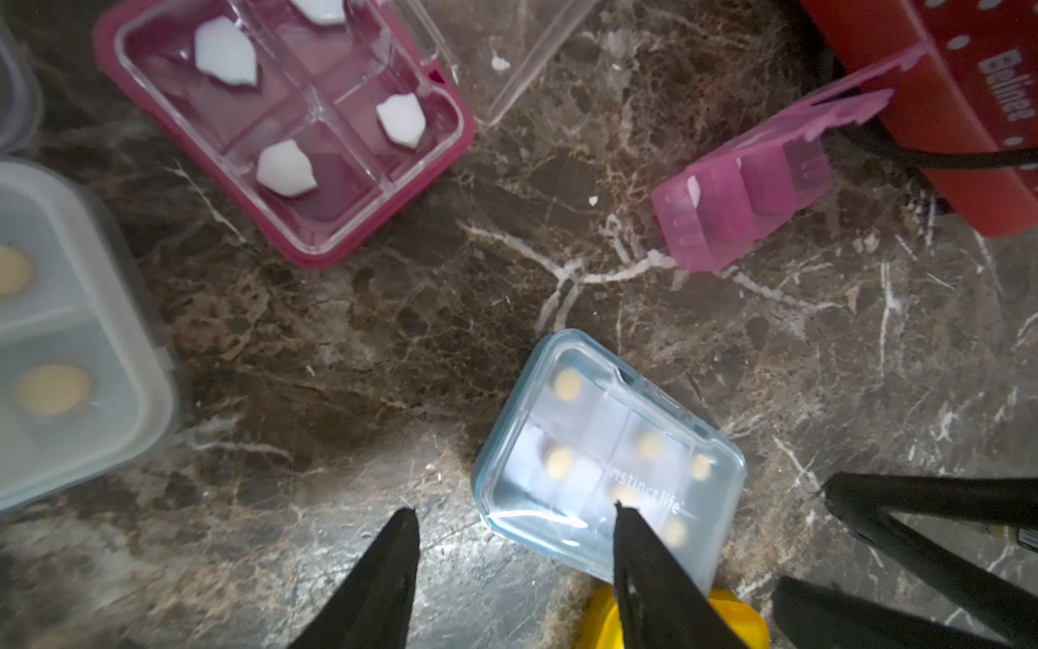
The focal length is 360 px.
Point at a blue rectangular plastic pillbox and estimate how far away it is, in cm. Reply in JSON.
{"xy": [592, 440], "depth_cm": 14.8}
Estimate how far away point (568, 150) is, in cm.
14.3
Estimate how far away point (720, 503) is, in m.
0.162
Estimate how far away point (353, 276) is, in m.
0.117
